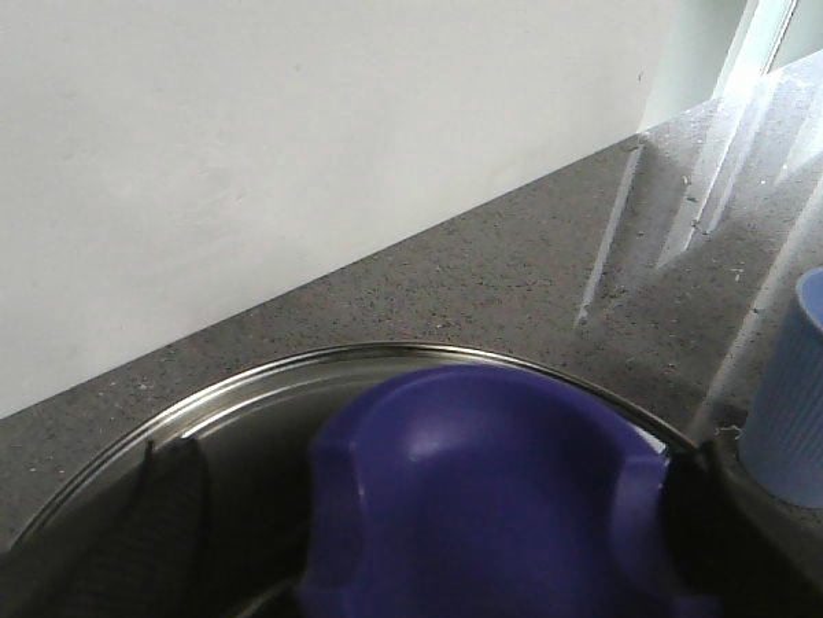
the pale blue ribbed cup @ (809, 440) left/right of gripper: right
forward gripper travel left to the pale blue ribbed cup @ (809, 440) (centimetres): 18
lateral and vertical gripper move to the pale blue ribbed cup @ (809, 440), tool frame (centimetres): 18 to the right, then 10 down
